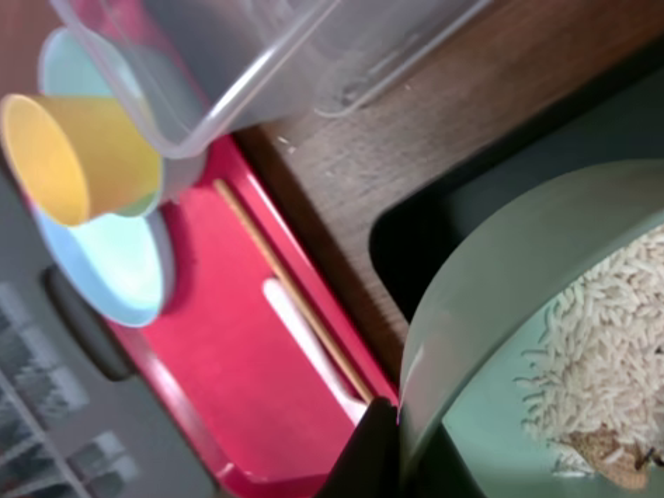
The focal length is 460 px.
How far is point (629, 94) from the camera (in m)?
0.185
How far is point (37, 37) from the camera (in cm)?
37.3
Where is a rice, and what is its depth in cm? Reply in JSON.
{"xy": [661, 351], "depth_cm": 11.2}
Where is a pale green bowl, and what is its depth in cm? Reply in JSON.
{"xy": [447, 378], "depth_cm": 7.2}
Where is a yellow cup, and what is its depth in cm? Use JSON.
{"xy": [84, 160], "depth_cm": 24.2}
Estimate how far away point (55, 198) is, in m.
0.275
